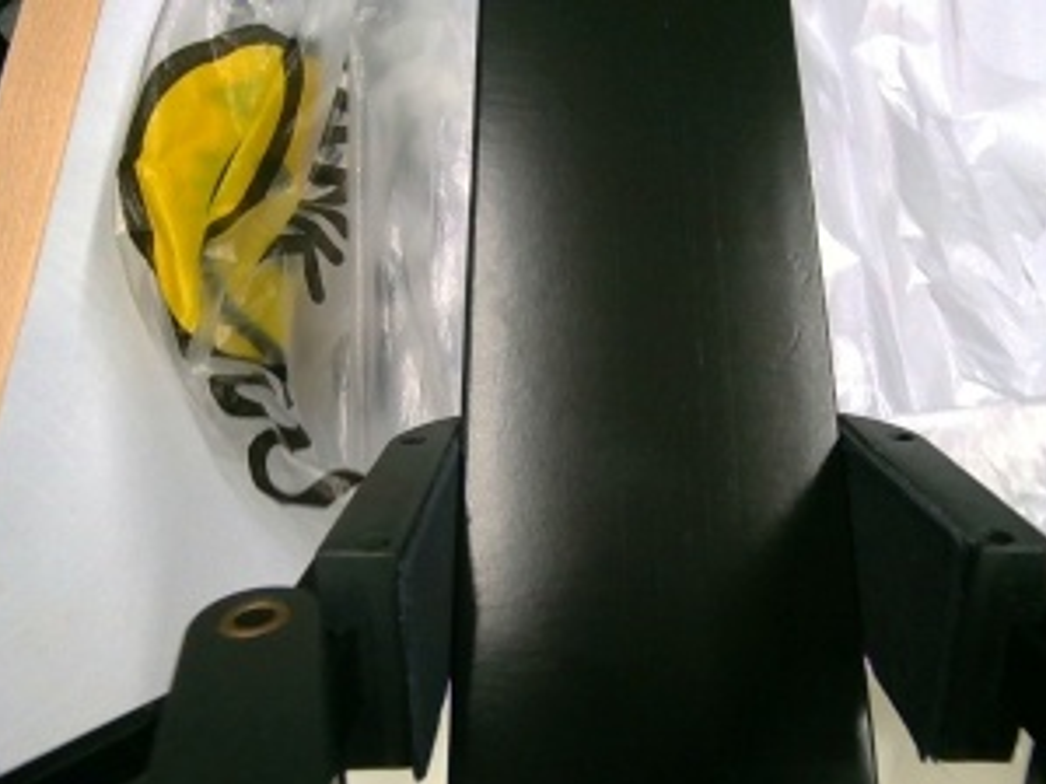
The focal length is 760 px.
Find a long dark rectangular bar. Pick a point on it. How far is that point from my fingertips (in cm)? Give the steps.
Where the fingertips would meet: pixel (646, 478), depth: about 11.2 cm
Long dark rectangular bar: pixel (662, 680), depth: about 8.4 cm
Forward = object depth - fingertip depth = 8.4 - 11.2 = -2.8 cm
Right of the fingertips: about 0.0 cm
Down from the fingertips: about 2.0 cm
Total distance = sqrt(forward^2 + right^2 + down^2) = sqrt((-2.8)^2 + 0.0^2 + 2.0^2) = 3.4 cm
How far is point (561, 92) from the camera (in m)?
0.109
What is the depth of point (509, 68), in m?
0.110
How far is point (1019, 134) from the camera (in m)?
0.269
